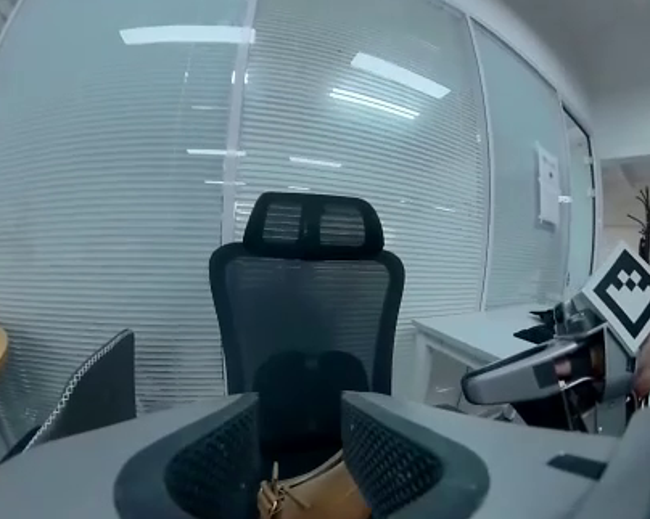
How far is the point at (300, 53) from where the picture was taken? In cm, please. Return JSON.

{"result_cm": 70.5}

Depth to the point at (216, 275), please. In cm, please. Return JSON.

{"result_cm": 56.5}

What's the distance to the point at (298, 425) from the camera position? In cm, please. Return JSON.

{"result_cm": 55.0}

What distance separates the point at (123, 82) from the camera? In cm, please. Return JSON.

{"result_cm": 52.3}

